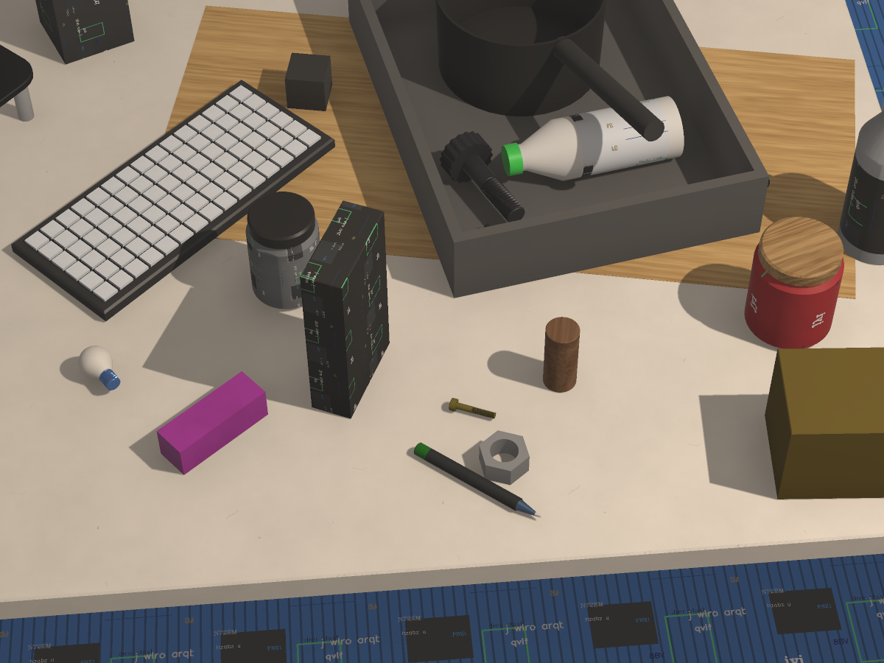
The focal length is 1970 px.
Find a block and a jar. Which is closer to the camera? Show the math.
Block: pixel (308, 82), depth ≈ 194.4 cm
Jar: pixel (794, 283), depth ≈ 169.9 cm
Depths: 169.9 < 194.4
Closer to the camera: jar
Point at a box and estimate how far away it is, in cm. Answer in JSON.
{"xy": [345, 308], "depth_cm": 161.5}
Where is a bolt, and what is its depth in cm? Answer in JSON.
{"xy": [473, 166], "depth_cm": 187.1}
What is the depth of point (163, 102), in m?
1.98
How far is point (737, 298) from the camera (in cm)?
180.8
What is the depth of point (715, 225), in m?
1.84
